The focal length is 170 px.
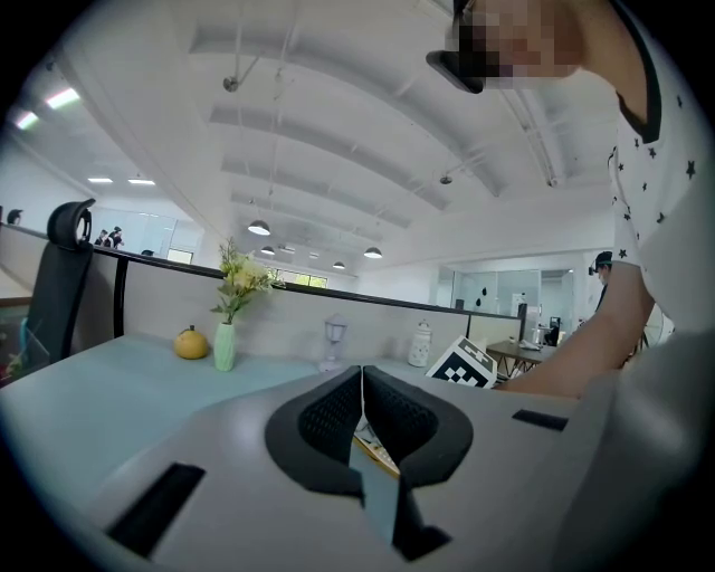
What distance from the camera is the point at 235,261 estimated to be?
0.368 m

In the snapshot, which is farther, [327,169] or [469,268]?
[469,268]

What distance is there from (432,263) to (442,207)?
151.1 cm

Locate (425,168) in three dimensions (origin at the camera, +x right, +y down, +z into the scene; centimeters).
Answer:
(132.5, -234.6, 289.1)

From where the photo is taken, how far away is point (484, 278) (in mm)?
4472

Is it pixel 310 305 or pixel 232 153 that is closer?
pixel 310 305

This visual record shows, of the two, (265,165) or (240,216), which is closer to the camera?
(265,165)

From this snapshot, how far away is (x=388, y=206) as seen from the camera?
433.5cm

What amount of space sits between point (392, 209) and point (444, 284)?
109.84 inches

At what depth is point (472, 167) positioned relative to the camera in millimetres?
2259

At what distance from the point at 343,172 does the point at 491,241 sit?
3.543m

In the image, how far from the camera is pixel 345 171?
10.920 ft

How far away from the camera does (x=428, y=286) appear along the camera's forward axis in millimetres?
4457

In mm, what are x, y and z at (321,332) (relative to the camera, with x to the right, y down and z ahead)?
(-139, 176, 595)

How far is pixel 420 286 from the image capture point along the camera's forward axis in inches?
182.86

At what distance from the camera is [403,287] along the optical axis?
5.075 metres

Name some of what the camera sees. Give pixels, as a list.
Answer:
- calculator [378,455]
- yellow fruit [190,343]

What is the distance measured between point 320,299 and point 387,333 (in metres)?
0.337
